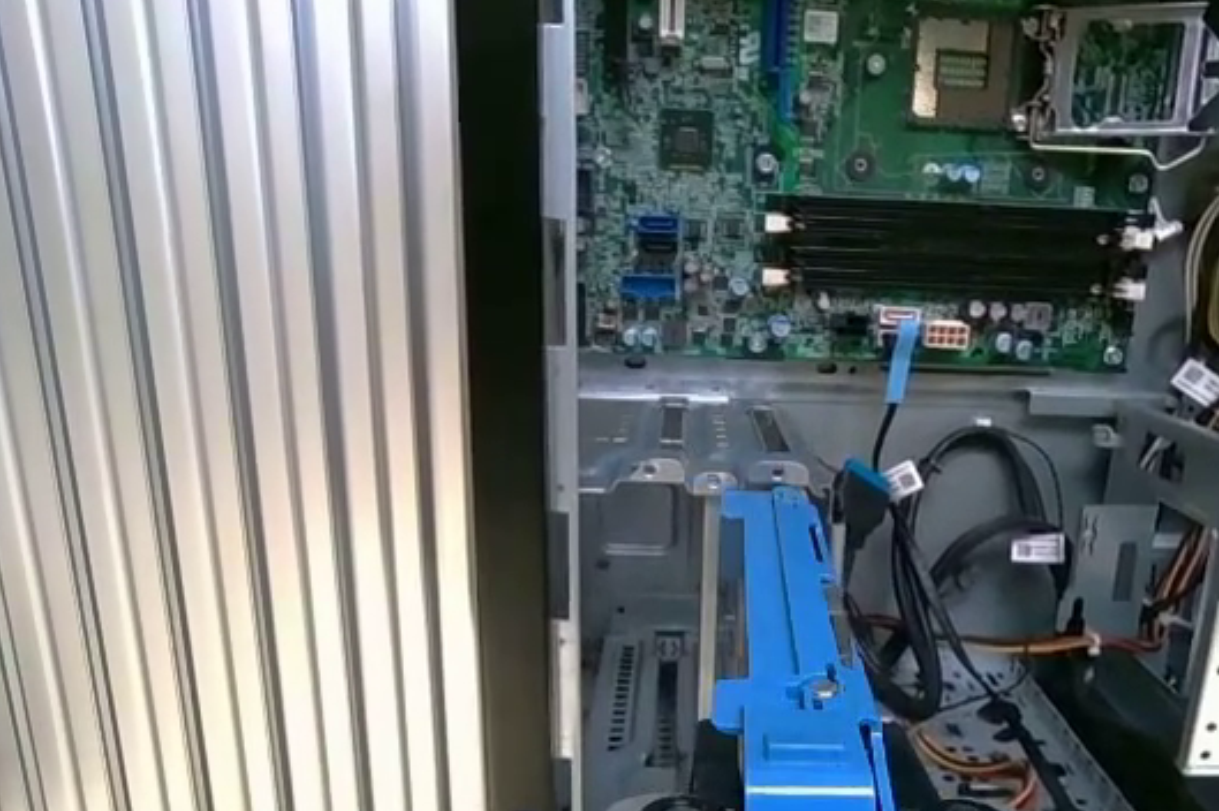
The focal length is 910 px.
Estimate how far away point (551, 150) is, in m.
0.223
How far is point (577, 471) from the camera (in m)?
0.248
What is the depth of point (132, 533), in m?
0.412
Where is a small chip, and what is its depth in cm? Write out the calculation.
Position in the image: (685, 132)
Opposite edges: (686, 111), (686, 169)
Span in pixels = 169 - 111 = 58 px
Actual span ≈ 2.2 cm
Depth = focal length * actual span / span in pixels = 910 * 2.2 / 58 = 34.5 cm
